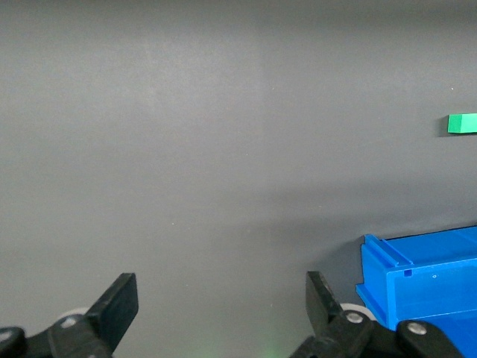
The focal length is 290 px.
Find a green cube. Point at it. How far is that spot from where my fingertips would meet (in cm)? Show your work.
Where the fingertips would meet: at (222, 291), depth: about 16.4 cm
Green cube: at (460, 123), depth: about 54.8 cm
Ahead = object depth - fingertip depth = 54.8 - 16.4 = 38.4 cm
Right of the fingertips: about 43.1 cm
Down from the fingertips: about -17.5 cm
Distance = sqrt(ahead^2 + right^2 + down^2) = sqrt(38.4^2 + 43.1^2 + (-17.5)^2) = 60.3 cm
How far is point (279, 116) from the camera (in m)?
0.562
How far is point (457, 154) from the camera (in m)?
0.581
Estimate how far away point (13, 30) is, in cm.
52.3
